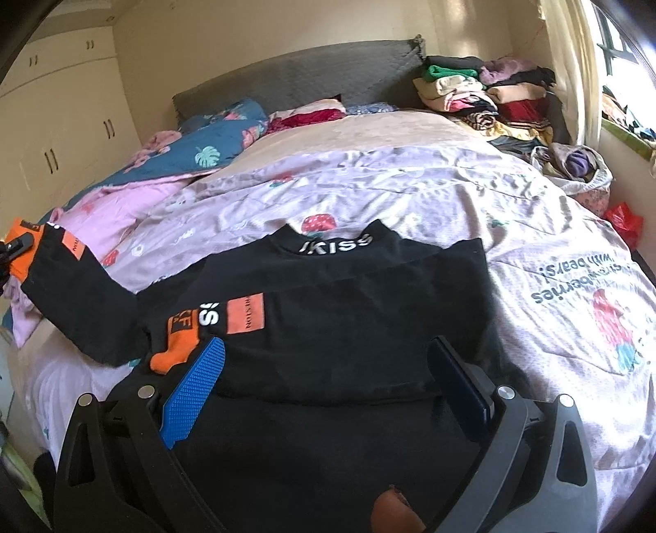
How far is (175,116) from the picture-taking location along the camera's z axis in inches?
71.78

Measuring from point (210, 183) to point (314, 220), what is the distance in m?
0.434

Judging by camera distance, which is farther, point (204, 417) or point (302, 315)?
point (302, 315)

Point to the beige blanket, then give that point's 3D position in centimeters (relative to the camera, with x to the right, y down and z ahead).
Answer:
(369, 131), at (18.8, -59.7, 96.4)

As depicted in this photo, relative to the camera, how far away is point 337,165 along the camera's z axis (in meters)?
0.584

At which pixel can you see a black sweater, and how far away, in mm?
(349,311), 241 mm

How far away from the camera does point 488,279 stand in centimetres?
21.3

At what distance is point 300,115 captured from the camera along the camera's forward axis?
1.420 metres

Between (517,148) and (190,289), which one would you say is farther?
(517,148)

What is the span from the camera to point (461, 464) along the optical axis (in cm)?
10.9

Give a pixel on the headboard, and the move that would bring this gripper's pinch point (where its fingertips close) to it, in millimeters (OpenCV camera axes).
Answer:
(308, 74), offset (-135, -1514, 1352)

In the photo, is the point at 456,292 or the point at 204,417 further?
the point at 456,292

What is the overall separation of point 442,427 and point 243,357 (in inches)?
6.87

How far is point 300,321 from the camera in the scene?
0.240 metres

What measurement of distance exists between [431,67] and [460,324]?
1649 millimetres

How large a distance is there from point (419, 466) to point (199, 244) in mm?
443

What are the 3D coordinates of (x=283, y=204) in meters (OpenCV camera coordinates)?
(-0.081, -0.125, 0.468)

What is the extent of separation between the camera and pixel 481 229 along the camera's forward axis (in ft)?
0.984

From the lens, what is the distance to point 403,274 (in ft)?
0.835

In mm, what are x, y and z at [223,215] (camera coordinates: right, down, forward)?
(-212, -111, 482)
